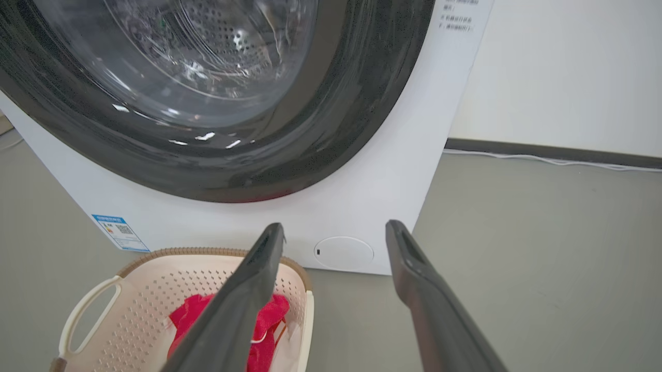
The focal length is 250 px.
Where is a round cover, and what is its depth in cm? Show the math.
Location: (343, 253)
Edge pixels: (315, 253), (373, 253)
Apparent span = 373 - 315 = 58 px
Actual span ~ 11.5 cm
Depth = focal length * actual span / apparent span = 250 * 11.5 / 58 = 49.6 cm
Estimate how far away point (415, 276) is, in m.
0.08
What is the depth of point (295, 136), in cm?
31.8
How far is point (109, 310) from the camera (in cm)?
35.4
